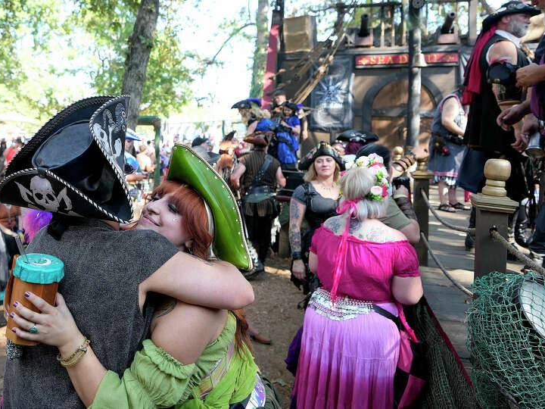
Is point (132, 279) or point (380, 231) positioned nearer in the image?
point (132, 279)

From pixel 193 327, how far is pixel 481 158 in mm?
3382

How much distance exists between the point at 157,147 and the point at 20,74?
2018 cm

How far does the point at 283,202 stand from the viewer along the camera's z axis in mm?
7762

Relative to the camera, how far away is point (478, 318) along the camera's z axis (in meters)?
1.72

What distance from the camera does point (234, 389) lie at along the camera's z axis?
1798 millimetres

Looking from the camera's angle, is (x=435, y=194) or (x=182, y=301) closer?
(x=182, y=301)

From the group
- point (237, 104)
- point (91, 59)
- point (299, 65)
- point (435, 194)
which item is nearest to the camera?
point (237, 104)

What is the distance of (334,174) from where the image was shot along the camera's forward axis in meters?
4.89

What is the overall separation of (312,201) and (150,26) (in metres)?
5.76

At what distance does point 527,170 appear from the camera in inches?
159

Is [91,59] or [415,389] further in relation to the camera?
[91,59]

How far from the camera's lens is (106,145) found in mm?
1313

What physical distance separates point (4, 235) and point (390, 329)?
5133mm

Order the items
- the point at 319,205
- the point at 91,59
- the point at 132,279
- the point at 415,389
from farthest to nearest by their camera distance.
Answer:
the point at 91,59, the point at 319,205, the point at 415,389, the point at 132,279

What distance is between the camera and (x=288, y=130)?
28.2ft

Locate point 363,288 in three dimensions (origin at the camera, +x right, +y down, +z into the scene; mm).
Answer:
(622, 569, 2899)

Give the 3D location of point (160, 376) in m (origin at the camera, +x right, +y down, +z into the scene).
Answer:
(-0.34, 0.53, 1.36)

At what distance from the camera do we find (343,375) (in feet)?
9.60

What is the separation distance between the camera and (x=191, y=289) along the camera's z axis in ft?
4.47

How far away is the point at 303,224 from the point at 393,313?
1.92 m

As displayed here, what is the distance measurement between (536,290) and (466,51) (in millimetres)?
14160

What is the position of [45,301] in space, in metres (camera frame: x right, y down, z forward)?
(-0.63, 0.27, 1.26)
